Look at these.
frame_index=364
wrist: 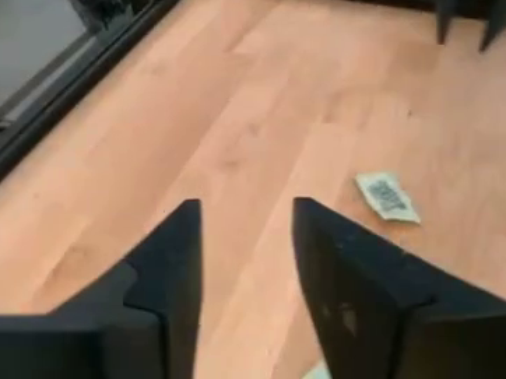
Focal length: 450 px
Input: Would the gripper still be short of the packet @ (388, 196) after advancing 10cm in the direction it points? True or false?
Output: True.
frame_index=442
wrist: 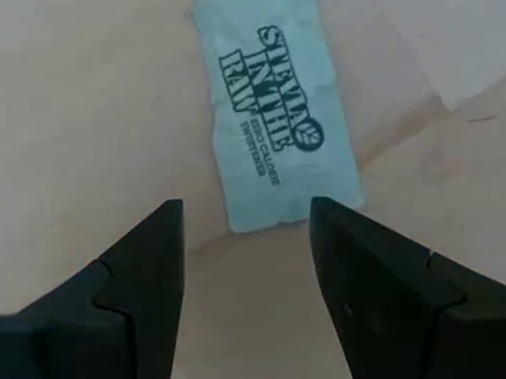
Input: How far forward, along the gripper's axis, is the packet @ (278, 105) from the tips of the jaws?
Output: 1.4cm.
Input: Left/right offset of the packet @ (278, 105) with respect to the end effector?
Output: 0.9cm to the right.
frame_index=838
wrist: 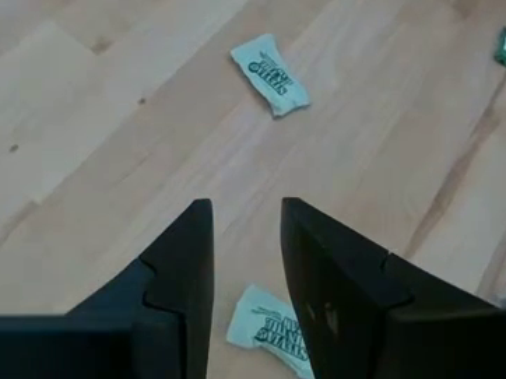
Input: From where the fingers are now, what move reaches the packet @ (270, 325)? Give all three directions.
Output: 2.8cm to the right, then 13.1cm down, then 10.4cm forward.
